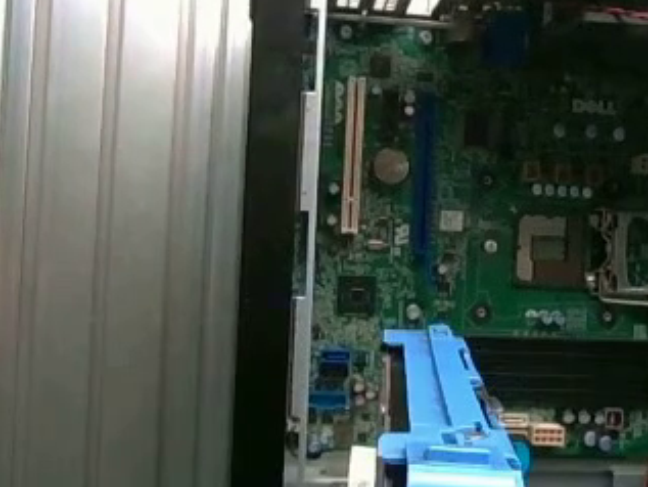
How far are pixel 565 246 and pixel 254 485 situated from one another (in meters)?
0.243

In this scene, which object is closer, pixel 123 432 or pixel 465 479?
pixel 465 479

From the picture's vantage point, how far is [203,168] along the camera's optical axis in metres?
0.470

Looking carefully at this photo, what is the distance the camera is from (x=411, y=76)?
45.2cm

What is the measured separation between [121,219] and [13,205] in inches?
2.35

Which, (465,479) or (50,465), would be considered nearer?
(465,479)

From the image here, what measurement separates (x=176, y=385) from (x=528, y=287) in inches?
8.19

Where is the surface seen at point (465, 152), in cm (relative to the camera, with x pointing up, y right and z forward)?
(5.2, 8.1, 45.4)

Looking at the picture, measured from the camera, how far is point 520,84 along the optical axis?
1.489 ft

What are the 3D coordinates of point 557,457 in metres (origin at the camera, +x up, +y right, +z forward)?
(-0.125, 0.137, 0.466)

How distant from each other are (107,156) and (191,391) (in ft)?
0.465

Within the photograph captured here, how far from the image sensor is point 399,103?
44.9cm

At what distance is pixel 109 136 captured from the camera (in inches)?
18.45

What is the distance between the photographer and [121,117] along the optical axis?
46.8 centimetres

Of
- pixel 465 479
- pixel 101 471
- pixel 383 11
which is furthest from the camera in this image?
pixel 101 471

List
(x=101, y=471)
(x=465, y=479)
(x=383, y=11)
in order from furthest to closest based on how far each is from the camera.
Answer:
(x=101, y=471)
(x=383, y=11)
(x=465, y=479)

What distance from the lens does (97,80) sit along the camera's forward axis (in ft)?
1.535

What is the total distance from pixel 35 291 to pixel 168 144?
0.111 meters

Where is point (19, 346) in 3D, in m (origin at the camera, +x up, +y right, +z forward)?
(-0.058, -0.169, 0.470)

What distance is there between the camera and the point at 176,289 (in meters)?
0.471

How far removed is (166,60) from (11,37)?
86 millimetres

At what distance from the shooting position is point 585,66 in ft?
1.489

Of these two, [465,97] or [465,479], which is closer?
[465,479]
